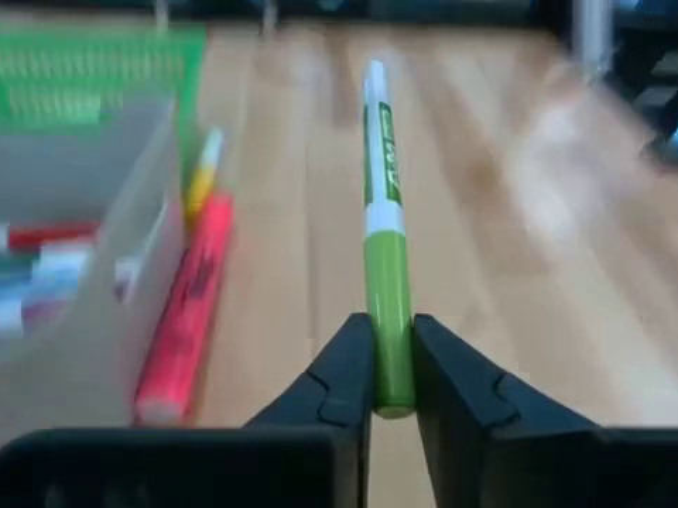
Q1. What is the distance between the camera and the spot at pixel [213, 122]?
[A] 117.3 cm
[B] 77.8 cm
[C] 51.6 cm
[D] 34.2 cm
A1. [D] 34.2 cm

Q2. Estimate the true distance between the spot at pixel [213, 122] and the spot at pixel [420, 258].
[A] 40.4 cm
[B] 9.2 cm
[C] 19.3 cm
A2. [C] 19.3 cm

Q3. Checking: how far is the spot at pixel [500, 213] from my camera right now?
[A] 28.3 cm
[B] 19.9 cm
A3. [A] 28.3 cm

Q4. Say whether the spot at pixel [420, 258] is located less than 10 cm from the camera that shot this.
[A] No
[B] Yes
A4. [A] No

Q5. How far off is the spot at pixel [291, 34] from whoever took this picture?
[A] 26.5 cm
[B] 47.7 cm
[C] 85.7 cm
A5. [B] 47.7 cm

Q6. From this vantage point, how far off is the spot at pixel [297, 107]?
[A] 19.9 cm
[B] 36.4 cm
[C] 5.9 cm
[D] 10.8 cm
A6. [B] 36.4 cm

